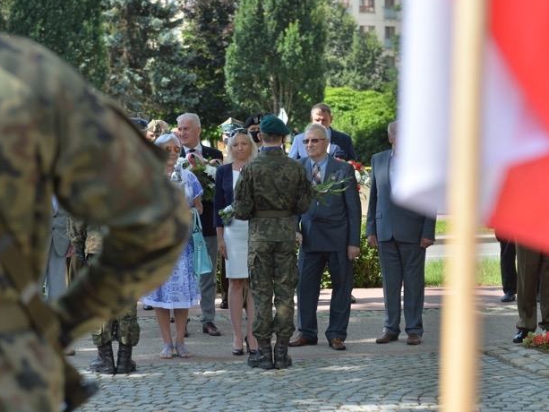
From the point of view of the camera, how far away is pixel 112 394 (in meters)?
8.52

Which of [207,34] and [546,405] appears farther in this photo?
[207,34]

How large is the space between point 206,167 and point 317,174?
117 centimetres

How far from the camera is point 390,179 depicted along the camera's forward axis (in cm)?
1127

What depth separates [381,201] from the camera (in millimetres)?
11280

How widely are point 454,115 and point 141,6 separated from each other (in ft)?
194

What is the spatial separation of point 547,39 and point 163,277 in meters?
1.02

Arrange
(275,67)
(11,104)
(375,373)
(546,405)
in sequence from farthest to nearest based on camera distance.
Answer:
1. (275,67)
2. (375,373)
3. (546,405)
4. (11,104)

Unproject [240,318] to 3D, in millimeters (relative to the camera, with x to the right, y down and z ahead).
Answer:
(-306, 1010, 10265)

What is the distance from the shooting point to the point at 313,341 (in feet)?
36.3

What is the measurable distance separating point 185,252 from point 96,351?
1405mm

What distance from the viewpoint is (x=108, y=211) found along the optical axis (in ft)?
7.90

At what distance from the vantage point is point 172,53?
2377 inches

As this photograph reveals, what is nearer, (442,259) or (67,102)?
(67,102)

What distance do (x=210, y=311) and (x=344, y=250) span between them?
1.79 m

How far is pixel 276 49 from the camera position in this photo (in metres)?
63.6

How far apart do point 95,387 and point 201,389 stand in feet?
20.1

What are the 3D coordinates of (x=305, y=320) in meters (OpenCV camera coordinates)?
(0.30, 1.10, 11.06)

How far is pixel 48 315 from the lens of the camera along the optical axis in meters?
2.43

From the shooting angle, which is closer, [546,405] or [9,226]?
[9,226]

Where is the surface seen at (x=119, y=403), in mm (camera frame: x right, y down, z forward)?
(-1111, 1416, 8162)

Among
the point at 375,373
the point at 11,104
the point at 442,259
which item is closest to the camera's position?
the point at 11,104

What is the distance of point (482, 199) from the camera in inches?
99.0
